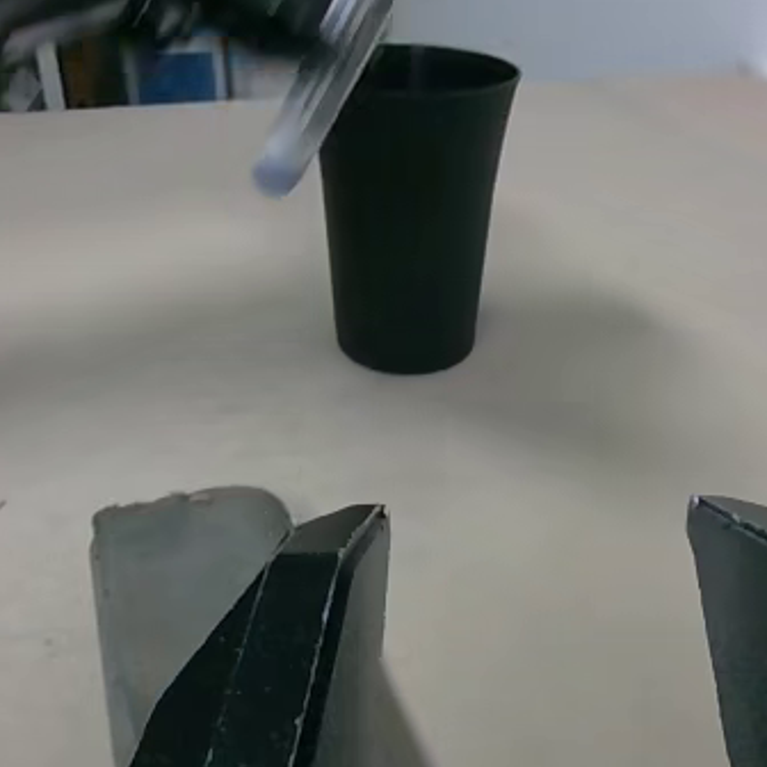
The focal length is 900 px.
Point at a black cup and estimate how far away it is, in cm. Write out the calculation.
Location: (418, 325)
Opposite edges: (324, 194), (488, 222)
Size in the image = √((488 − 324)² + (222 − 194)²) = 166 px
Physical size ≈ 6.2 cm
Depth = focal length × physical size / size in the image = 900 × 6.2 / 166 = 33.6 cm
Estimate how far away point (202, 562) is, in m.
0.238
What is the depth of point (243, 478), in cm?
29.3
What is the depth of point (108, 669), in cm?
21.9
